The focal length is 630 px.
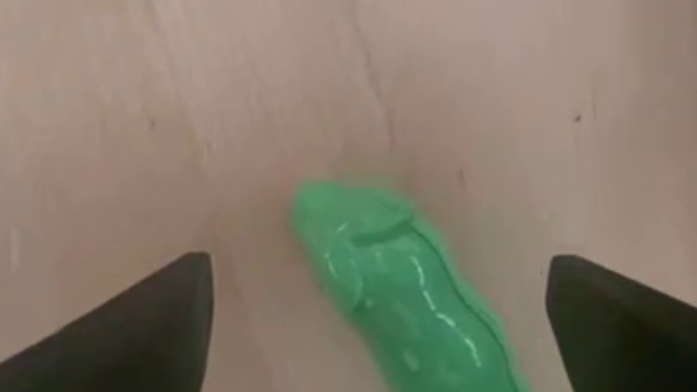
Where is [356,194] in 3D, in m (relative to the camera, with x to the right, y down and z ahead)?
(0.002, -0.001, 0.144)

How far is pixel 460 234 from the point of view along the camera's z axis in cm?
15.8

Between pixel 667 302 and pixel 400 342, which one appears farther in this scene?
pixel 400 342

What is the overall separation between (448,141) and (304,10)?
0.047 meters

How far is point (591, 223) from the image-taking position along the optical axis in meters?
0.164

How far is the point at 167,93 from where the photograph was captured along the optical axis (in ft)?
0.474

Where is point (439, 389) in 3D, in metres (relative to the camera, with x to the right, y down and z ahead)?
(0.019, 0.041, 0.134)

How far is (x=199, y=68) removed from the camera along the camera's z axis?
0.145 metres

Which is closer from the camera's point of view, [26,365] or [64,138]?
[26,365]

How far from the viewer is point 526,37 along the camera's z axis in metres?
0.157

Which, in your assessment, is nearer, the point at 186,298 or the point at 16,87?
the point at 186,298

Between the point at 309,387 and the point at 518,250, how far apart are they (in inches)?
2.45

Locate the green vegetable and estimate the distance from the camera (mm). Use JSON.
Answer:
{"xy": [423, 333], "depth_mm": 132}

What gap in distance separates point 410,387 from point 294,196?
0.166 feet

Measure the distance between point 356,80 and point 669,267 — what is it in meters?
0.095

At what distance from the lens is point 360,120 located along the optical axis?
152mm

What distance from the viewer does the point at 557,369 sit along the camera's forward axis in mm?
95

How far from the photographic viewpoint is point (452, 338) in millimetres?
132
